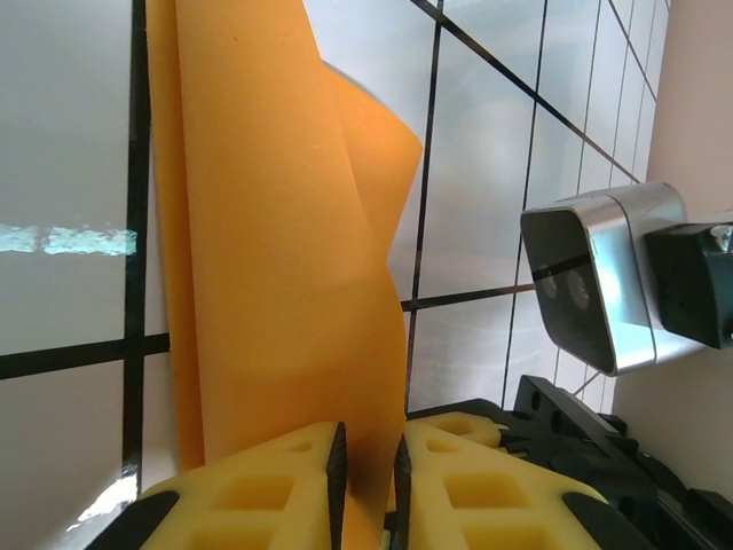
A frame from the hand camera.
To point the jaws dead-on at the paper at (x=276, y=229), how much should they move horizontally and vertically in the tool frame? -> 19 millimetres left; 41 millimetres up
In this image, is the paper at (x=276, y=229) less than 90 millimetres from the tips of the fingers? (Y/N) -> Y
